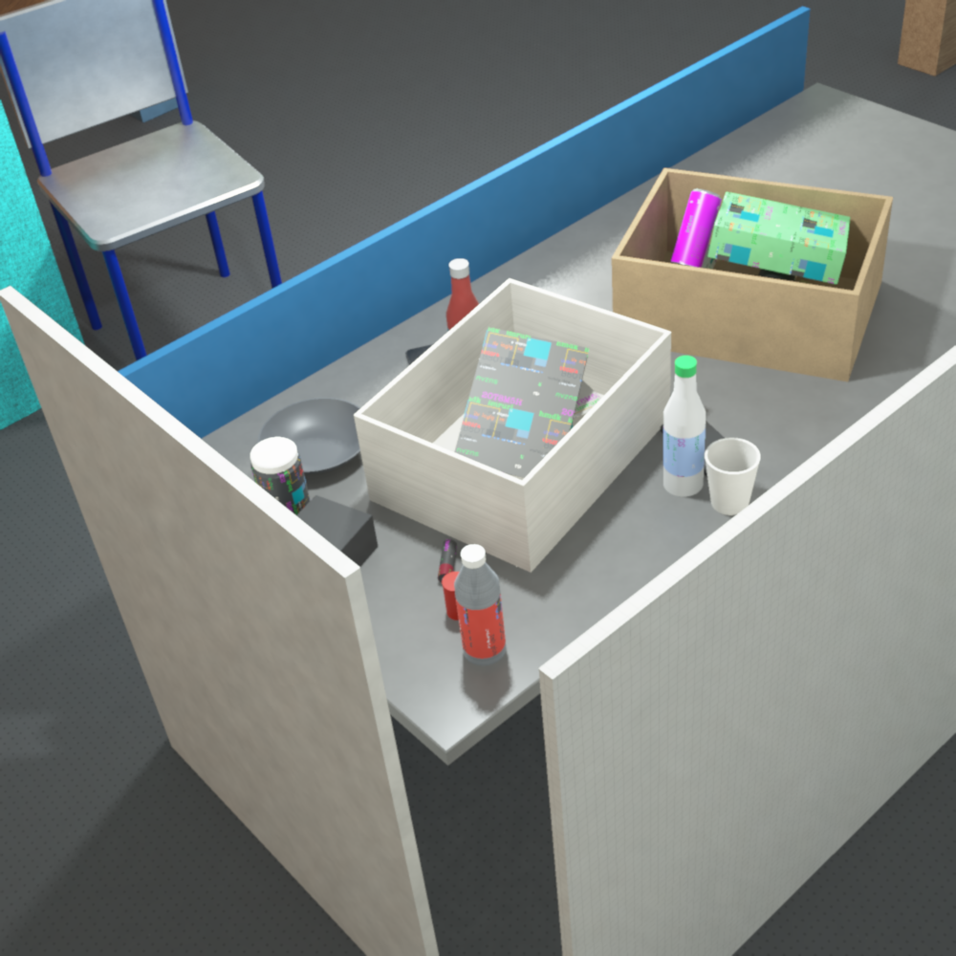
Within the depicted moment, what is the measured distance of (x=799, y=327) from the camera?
2.19 metres

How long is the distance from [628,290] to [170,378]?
2.509 feet

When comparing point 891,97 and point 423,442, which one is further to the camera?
point 891,97

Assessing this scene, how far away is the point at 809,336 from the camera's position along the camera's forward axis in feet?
7.18

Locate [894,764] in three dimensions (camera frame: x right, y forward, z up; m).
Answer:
(0.698, 2.288, -0.480)

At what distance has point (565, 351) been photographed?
2.10 m

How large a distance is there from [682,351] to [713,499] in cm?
38.7

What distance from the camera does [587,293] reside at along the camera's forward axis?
2467mm

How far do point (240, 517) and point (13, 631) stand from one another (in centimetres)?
145.3

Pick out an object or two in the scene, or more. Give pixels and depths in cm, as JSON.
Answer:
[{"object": "book", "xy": [520, 401], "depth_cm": 206.6}, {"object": "bottle", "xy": [479, 609], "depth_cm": 176.5}]

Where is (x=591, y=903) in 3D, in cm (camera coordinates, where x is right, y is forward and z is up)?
(14.1, 169.6, -53.0)

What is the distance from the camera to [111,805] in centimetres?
248.7

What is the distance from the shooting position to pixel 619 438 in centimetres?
205.4

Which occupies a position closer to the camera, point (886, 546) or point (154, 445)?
point (154, 445)

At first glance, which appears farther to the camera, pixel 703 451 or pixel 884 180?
pixel 884 180

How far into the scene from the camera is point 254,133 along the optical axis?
4.38 meters

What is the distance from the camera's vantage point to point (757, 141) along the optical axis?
2.82 m

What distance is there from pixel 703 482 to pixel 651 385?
16.7cm
